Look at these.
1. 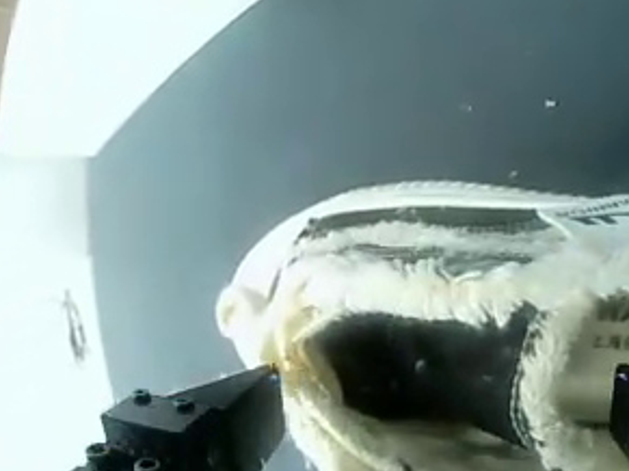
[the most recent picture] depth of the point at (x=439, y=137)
About 0.188 metres.
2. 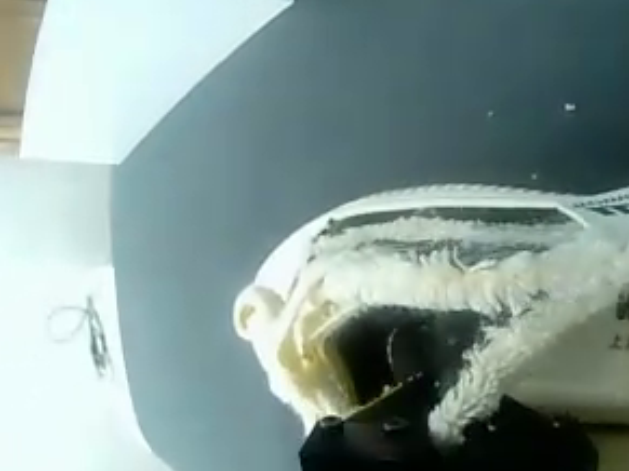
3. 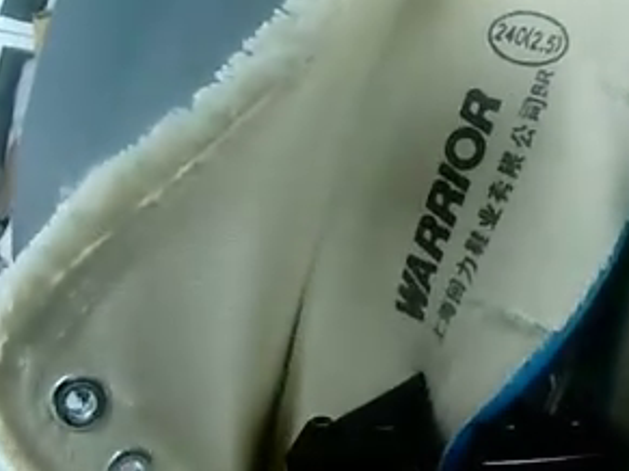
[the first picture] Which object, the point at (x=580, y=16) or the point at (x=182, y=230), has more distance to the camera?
The point at (x=182, y=230).
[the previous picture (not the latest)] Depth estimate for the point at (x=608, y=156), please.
About 0.139 metres.
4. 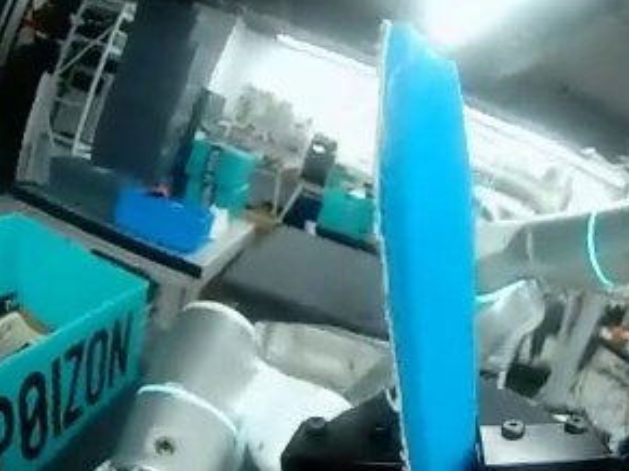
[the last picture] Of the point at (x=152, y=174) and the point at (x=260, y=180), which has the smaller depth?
The point at (x=152, y=174).
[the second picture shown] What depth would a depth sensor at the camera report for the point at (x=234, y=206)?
About 0.326 metres.
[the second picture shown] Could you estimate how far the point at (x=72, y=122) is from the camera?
About 0.385 metres.
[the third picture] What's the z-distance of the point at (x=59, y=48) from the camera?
About 0.316 metres.
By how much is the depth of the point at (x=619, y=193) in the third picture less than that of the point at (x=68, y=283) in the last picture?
0.573 metres.
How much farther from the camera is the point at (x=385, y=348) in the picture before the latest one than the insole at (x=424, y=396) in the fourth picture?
0.025 metres.
